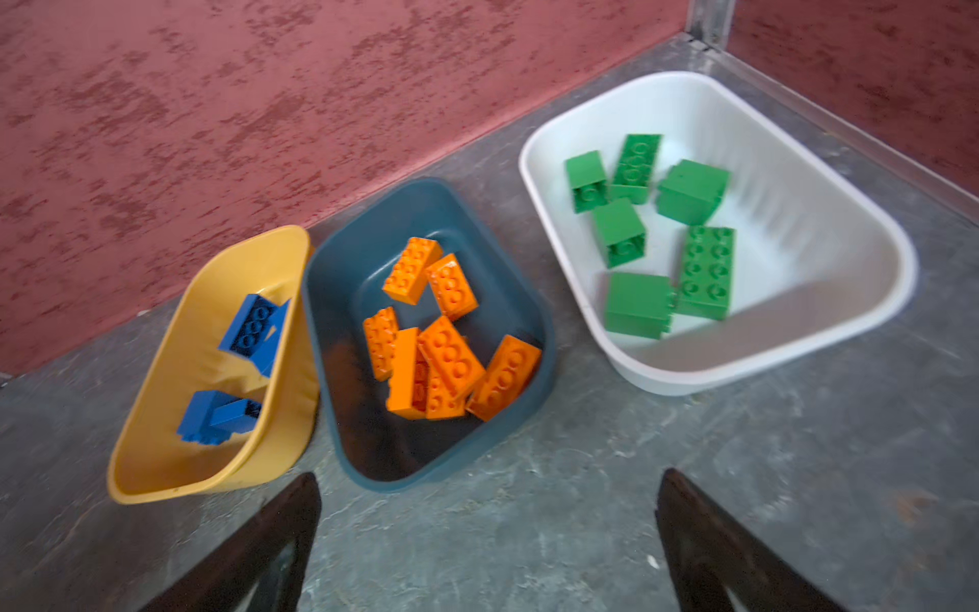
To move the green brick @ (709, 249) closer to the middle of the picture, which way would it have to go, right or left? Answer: left
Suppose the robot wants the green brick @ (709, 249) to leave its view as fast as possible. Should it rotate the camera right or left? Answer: left
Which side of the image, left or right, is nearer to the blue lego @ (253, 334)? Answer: left
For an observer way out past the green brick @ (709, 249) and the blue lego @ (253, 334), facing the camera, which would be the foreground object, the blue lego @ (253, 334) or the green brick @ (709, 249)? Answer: the blue lego
